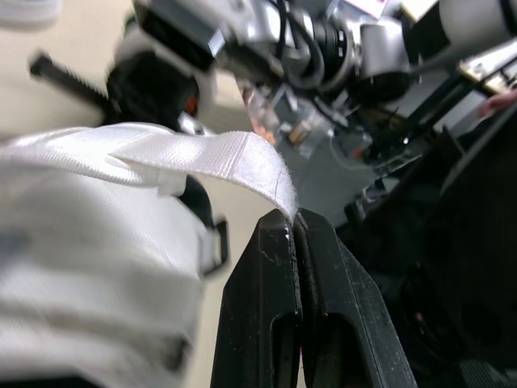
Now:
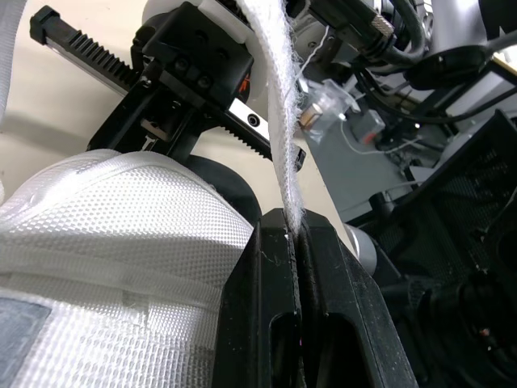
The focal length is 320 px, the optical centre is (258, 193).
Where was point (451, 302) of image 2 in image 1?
[391, 291]
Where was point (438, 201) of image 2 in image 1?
[404, 209]
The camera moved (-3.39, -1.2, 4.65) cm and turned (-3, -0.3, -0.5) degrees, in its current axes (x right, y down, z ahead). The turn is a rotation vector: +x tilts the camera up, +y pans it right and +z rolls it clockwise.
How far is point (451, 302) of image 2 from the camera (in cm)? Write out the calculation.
Match in image 1: (391, 291)
Lens distortion: small
Without the rotation = (391, 291) rotated by (3, 0.3, 0.5) degrees = (390, 274)
Parallax in x = 390 - 451 = -61 px
Pixels from centre = 390 - 258 = 132 px
Depth = (focal length · move right - pixels from centre · move ahead) / parallax = (320 · (-3.39) - 132 · 4.65) / (-61) = (-1084.8 - 613.8) / (-61) = -1698.6 / (-61) = 27.8 cm
